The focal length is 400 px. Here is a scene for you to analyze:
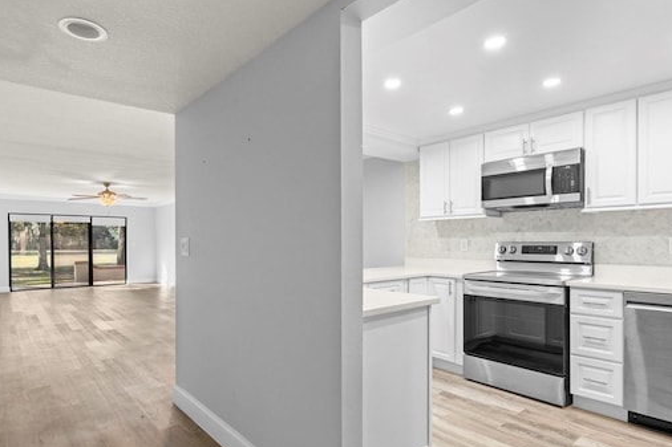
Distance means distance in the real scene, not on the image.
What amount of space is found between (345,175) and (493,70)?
1.70 meters

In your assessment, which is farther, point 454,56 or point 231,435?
point 454,56

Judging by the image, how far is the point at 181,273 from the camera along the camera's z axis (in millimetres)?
2774

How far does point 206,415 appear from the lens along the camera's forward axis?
239 cm

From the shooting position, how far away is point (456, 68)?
269 cm

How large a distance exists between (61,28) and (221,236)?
1213 mm

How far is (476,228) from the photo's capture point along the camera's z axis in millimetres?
4187

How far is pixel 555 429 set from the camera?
2.60 m

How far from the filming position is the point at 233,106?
7.34 feet

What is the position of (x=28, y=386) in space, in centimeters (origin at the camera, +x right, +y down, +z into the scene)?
(-249, 132, 302)

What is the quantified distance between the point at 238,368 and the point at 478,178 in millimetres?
2833

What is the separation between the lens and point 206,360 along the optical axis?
244 cm

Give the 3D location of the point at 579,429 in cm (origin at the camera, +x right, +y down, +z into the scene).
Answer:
(153, 131, 262)

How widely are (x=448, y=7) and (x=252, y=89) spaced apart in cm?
97

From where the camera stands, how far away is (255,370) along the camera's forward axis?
78.9 inches

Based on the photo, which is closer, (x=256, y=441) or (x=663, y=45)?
(x=256, y=441)

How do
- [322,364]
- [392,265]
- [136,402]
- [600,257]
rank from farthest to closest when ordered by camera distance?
[392,265] → [600,257] → [136,402] → [322,364]

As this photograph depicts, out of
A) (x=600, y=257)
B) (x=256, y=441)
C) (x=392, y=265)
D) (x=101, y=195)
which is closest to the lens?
(x=256, y=441)

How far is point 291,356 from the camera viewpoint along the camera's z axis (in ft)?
5.82

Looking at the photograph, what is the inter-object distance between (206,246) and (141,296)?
277 inches

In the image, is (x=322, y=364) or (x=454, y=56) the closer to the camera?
(x=322, y=364)

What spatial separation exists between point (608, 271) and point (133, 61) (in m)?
3.64

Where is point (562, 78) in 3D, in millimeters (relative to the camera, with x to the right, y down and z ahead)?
(1499, -957, 2890)
